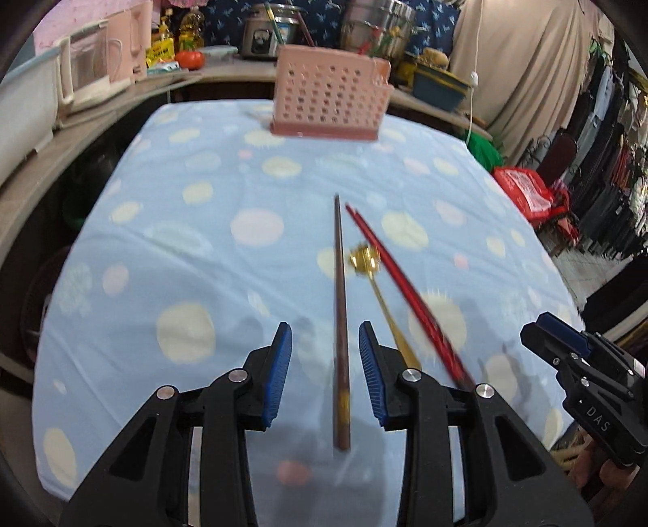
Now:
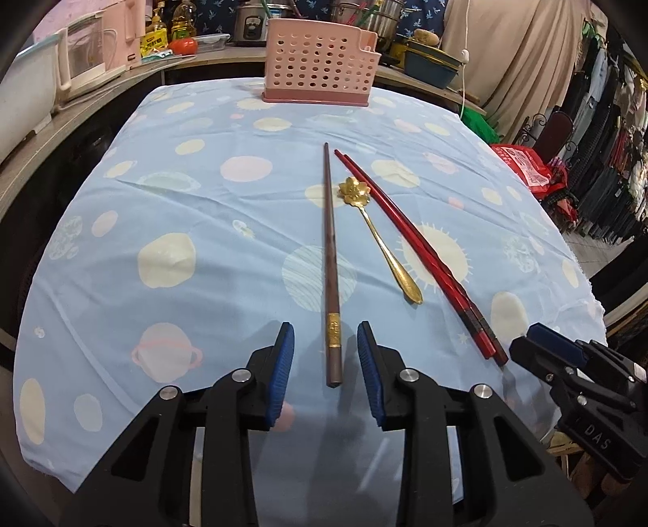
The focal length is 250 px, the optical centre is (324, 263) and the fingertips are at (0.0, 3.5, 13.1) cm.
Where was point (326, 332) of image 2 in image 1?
[337, 407]
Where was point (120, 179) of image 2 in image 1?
[127, 227]
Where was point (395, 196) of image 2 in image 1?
[404, 261]
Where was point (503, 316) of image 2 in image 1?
[495, 377]
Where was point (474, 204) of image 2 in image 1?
[479, 260]
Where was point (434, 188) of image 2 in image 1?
[441, 247]
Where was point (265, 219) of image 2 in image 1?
[278, 292]
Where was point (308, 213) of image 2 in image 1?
[320, 285]
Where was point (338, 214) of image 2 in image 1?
[349, 287]
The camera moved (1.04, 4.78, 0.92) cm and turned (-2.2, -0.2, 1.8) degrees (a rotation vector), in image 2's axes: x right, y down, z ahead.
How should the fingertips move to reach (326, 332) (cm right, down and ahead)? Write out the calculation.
In image 1: (337, 407)
Lens distortion: too large to triangulate
Depth ≈ 13.3 cm
Right of the camera = (x - centre x) × depth / focal length = (326 - 324) × 13.3 / 250 = 0.1 cm
Down from the camera = (y - centre y) × depth / focal length = (332 - 263) × 13.3 / 250 = 3.7 cm
Offset = (right, down, depth) - fingertips = (0.1, 3.7, 13.3) - (0.0, 3.5, 13.1) = (0.1, 0.2, 0.2) cm
Between the fingers? yes
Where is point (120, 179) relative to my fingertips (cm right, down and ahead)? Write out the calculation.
In image 1: (127, 227)
Lens distortion: too large to triangulate
Depth ≈ 18.2 cm
Right of the camera ≈ -21.0 cm
Down from the camera ≈ -8.6 cm
Offset = (right, down, depth) - fingertips = (-21.0, -8.6, 18.2) - (0.0, 3.5, 13.1) = (-21.0, -12.1, 5.1) cm
Between the fingers? no
